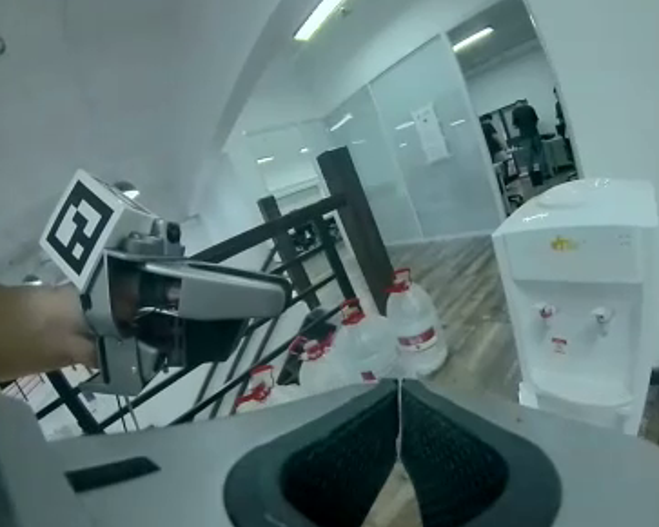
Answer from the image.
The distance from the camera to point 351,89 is 128.1 in.
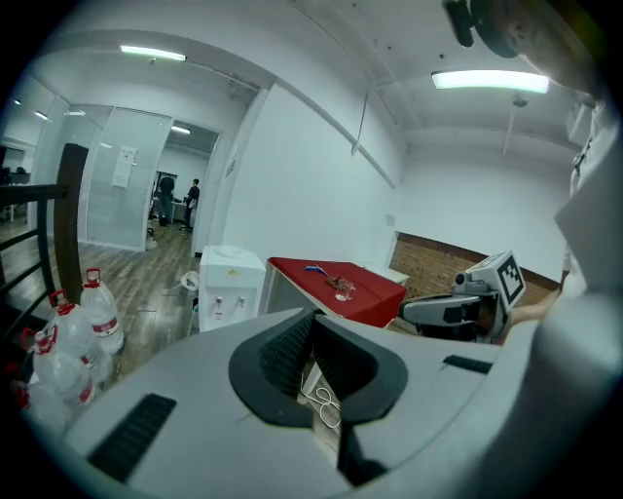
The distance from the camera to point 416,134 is 73.0 in.
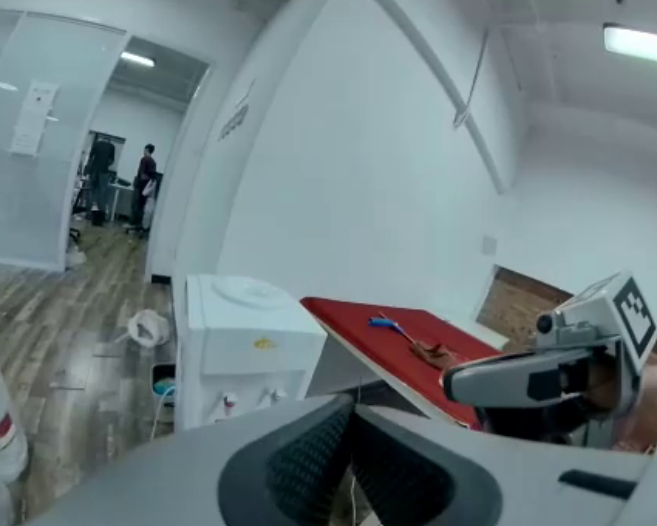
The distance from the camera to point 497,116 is 59.6 in.
